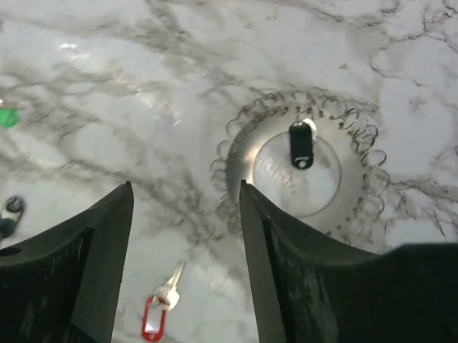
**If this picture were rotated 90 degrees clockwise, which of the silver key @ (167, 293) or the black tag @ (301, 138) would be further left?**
the silver key

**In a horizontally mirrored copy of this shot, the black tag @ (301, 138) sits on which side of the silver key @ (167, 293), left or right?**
left

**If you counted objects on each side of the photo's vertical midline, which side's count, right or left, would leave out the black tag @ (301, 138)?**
left

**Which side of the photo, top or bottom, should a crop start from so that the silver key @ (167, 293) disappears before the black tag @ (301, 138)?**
bottom

